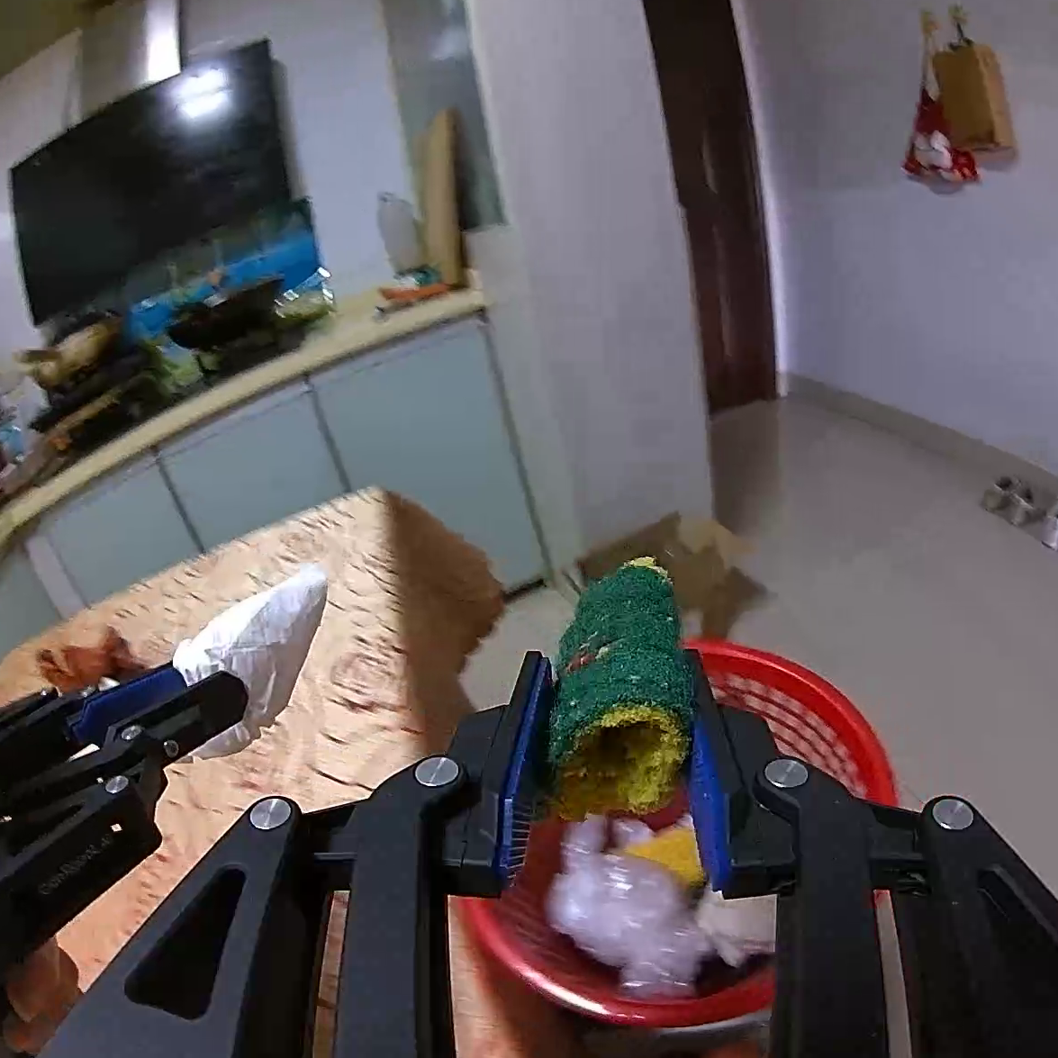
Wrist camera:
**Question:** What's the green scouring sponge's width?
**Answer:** 2.6 cm

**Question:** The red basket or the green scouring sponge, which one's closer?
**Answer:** the green scouring sponge

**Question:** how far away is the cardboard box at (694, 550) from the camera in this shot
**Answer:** 107.9 cm

